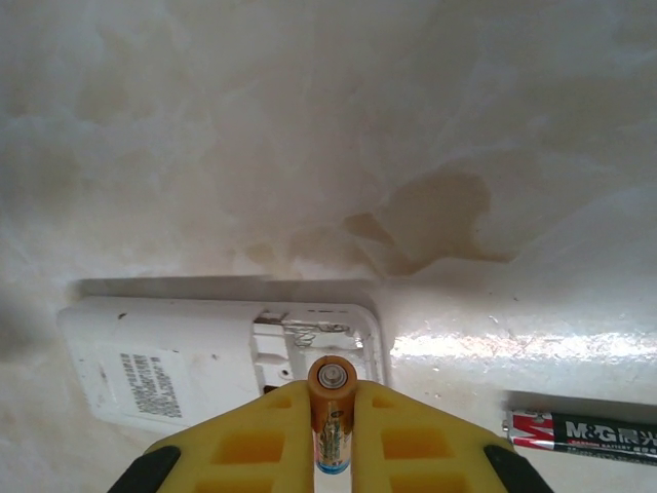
### Guess how far the surface at (484, 257) is from the lens.
about 4.3 inches

### Guess how far the surface at (248, 395) is from the lens.
about 5.0 inches

### Guess how far the surface at (360, 167) is from the lens.
about 4.4 inches

### Guess how far the surface at (392, 421) is from the lens.
about 2.8 inches

